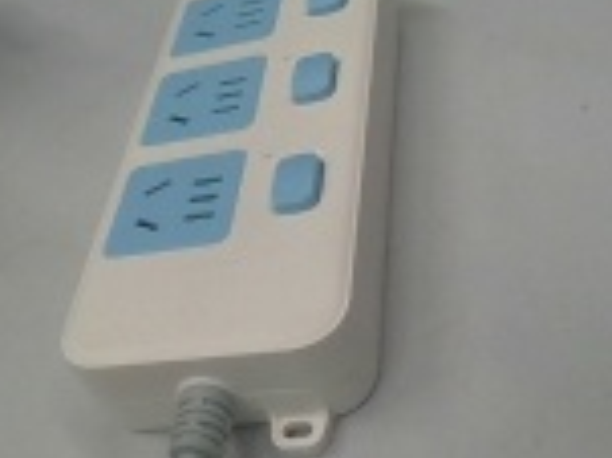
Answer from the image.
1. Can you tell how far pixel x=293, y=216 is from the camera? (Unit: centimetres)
20.9 centimetres
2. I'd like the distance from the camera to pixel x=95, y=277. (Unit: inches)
8.5 inches
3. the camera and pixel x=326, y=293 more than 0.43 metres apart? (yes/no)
no
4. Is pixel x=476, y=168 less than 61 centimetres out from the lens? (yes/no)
yes
